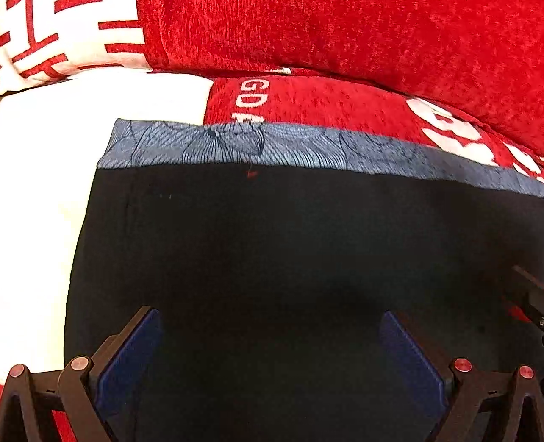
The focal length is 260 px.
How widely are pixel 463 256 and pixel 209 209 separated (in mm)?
210

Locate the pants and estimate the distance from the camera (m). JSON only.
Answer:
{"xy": [289, 265], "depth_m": 0.163}

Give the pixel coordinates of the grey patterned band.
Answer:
[310,146]

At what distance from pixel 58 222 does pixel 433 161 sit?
0.35m

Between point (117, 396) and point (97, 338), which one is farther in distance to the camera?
point (97, 338)

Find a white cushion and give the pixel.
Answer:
(5, 218)

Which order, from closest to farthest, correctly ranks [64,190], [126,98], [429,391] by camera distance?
[429,391] < [64,190] < [126,98]

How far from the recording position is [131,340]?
0.08 metres

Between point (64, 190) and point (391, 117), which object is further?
point (391, 117)

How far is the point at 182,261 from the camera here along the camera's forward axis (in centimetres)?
15.9

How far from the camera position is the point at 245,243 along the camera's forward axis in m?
0.17

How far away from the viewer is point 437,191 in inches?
8.00

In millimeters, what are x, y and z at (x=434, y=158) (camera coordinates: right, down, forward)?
(163, -64, 223)

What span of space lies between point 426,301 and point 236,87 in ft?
0.88

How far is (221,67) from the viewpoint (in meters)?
0.26

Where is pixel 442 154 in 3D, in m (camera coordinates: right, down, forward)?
(0.180, -0.072, 0.228)

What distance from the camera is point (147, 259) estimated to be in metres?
0.16

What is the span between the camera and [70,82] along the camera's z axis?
245 mm

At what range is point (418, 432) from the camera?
108 millimetres

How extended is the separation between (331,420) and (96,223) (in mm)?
211
